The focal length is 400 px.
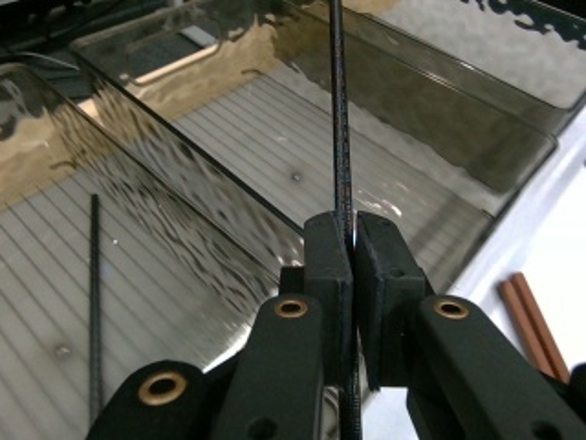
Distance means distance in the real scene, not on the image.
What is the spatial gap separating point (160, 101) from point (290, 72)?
120mm

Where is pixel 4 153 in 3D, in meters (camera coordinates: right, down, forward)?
(-0.180, -0.042, 0.255)

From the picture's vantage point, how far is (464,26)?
0.388 metres

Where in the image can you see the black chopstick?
(341, 145)

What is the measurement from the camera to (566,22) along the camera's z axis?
12.79 inches

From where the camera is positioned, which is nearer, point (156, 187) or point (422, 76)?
point (156, 187)

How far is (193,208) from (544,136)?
20.1cm

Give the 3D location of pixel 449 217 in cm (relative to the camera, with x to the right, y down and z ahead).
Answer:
(11.1, -0.2, 27.6)

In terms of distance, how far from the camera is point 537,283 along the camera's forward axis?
0.248 m

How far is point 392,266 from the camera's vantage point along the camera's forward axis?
7.9 cm

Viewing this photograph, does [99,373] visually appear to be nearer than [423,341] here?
No

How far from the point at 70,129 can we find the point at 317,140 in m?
0.171

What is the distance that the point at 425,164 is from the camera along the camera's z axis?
0.302 m

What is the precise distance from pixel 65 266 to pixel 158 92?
0.490 feet

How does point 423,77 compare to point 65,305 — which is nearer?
point 65,305

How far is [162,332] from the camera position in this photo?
8.51 inches

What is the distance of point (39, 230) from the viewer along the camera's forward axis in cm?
25.2

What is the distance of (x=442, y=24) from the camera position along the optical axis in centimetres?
40.3
